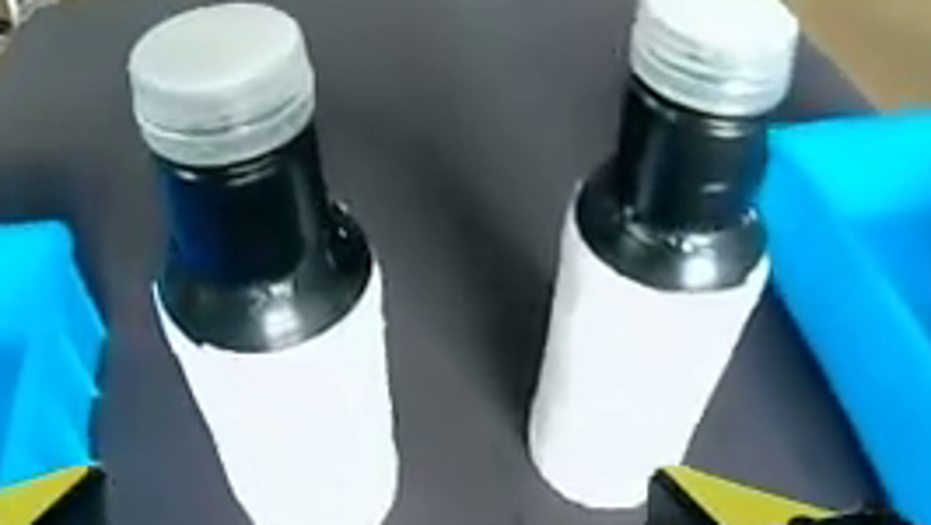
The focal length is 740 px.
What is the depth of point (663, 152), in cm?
17.5
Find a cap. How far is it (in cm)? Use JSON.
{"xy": [222, 75], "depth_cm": 14.1}
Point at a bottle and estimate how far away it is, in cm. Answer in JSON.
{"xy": [666, 267], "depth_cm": 18.7}
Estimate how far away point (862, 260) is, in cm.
27.3
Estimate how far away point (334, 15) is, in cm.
57.5
